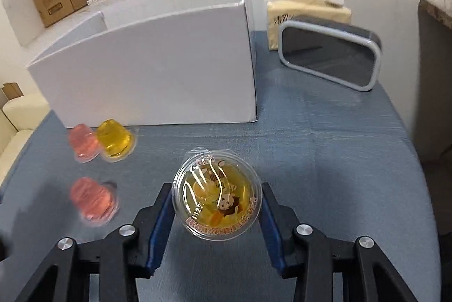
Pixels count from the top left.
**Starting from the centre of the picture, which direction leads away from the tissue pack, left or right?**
left

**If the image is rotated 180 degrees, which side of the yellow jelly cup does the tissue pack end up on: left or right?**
left

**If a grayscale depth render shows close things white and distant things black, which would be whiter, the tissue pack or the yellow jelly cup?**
the yellow jelly cup

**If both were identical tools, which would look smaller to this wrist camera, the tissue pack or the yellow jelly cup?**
the tissue pack

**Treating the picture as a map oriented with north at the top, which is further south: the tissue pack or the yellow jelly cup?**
the yellow jelly cup

